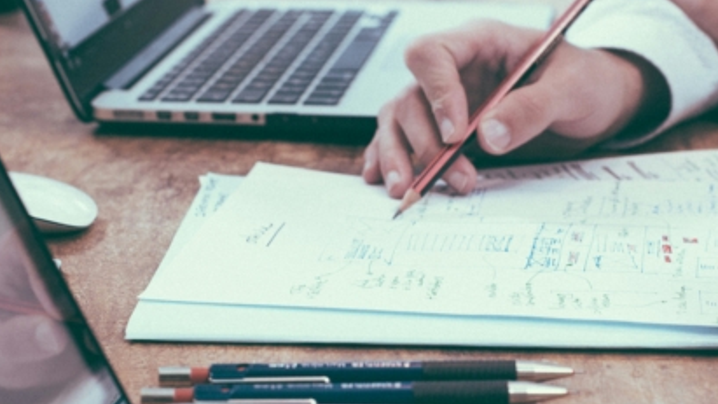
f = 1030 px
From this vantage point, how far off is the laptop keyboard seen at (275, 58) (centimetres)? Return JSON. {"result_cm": 57.9}
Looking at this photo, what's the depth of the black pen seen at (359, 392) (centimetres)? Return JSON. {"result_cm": 31.5}
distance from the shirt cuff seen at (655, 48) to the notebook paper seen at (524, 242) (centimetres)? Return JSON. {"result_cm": 17.0}
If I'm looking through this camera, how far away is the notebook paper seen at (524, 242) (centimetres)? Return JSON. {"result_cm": 39.9}
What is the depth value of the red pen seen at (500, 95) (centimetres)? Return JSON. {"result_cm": 45.6}
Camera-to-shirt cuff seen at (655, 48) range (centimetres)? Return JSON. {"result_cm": 52.0}
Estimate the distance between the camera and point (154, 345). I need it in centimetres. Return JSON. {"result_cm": 35.7}
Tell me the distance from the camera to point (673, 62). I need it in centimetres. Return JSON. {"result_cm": 52.0}
